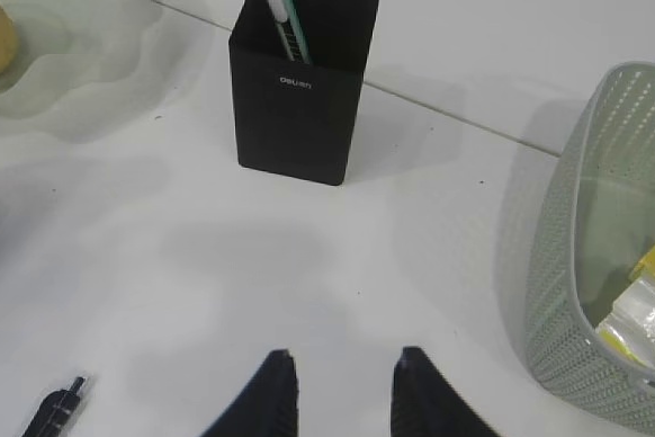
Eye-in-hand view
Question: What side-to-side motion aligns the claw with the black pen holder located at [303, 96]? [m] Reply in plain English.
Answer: The left/right gap between the gripper fingers and the black pen holder located at [303, 96] measures 0.018 m left.

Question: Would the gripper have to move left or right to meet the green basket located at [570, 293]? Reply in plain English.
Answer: The lateral correction needed for the green basket located at [570, 293] is to the right.

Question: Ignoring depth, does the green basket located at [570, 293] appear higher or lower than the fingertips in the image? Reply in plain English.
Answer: The green basket located at [570, 293] is higher in the image.

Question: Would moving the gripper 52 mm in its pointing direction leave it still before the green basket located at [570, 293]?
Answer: Yes

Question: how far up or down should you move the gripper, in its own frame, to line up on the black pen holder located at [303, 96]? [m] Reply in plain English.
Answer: The up/down offset of the black pen holder located at [303, 96] from the tool axis, in the gripper's frame, is 0.022 m up.

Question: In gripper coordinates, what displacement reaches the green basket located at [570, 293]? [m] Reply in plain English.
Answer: Using the gripper's own axes, the move from the fingertips to the green basket located at [570, 293] is 0.105 m right, 0.049 m down and 0.117 m forward.

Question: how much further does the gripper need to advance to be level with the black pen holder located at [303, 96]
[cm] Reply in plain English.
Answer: Projected onto the approach axis, the distance from the fingertips to the black pen holder located at [303, 96] comes to 22.4 cm.

